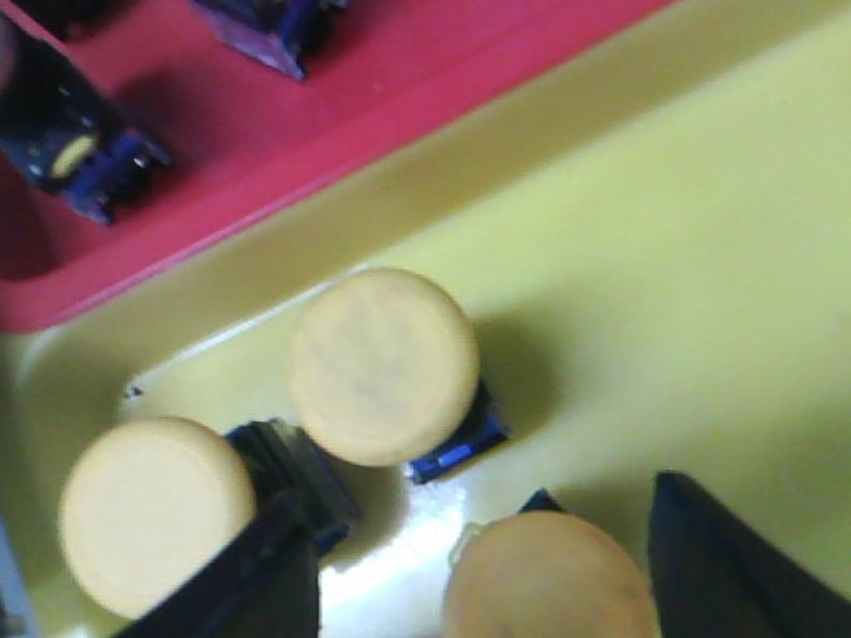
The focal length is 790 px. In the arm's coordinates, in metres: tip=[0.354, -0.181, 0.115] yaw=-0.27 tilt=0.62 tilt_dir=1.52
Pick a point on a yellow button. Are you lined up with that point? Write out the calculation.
Yellow button: pixel (385, 377)
Going straight down, the gripper lands at: (512, 541)
Gap right in the image ~ -0.024 m
Gap up in the image ~ 0.031 m
Image right, in the arm's axes = (cos(yaw), sin(yaw)) = (cos(-0.27), sin(-0.27)) = (0.964, -0.267)
Image up, in the arm's axes = (-sin(yaw), cos(yaw)) = (0.267, 0.964)
Move = gap right * image right + gap up * image up = -0.024 * (0.964, -0.267) + 0.031 * (0.267, 0.964) = (-0.015, 0.036) m
Target = tip + move = (0.354, -0.181) + (-0.015, 0.036) = (0.339, -0.145) m
Length of the move = sqrt((-0.015)**2 + 0.036**2) = 0.039 m
Lined up (within 0.02 m)? 0.039 >= 0.02, so no
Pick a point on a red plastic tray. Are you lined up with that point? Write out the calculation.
Red plastic tray: pixel (435, 37)
Going straight down, the gripper lands at: (512, 541)
Gap right in the image ~ -0.029 m
Gap up in the image ~ 0.151 m
Image right, in the arm's axes = (cos(yaw), sin(yaw)) = (cos(-0.27), sin(-0.27)) = (0.964, -0.267)
Image up, in the arm's axes = (-sin(yaw), cos(yaw)) = (0.267, 0.964)
Move = gap right * image right + gap up * image up = -0.029 * (0.964, -0.267) + 0.151 * (0.267, 0.964) = (0.012, 0.153) m
Target = tip + move = (0.354, -0.181) + (0.012, 0.153) = (0.366, -0.028) m
Length of the move = sqrt(0.012**2 + 0.153**2) = 0.153 m
Lined up (within 0.02 m)? 0.153 >= 0.02, so no
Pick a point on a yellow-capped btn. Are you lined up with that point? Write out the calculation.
Yellow-capped btn: pixel (161, 494)
Going straight down, the gripper lands at: (512, 541)
Gap right in the image ~ -0.068 m
Gap up in the image ~ 0.010 m
Image right, in the arm's axes = (cos(yaw), sin(yaw)) = (cos(-0.27), sin(-0.27)) = (0.964, -0.267)
Image up, in the arm's axes = (-sin(yaw), cos(yaw)) = (0.267, 0.964)
Move = gap right * image right + gap up * image up = -0.068 * (0.964, -0.267) + 0.010 * (0.267, 0.964) = (-0.063, 0.028) m
Target = tip + move = (0.354, -0.181) + (-0.063, 0.028) = (0.291, -0.153) m
Length of the move = sqrt((-0.063)**2 + 0.028**2) = 0.069 m
Lined up (within 0.02 m)? 0.069 >= 0.02, so no
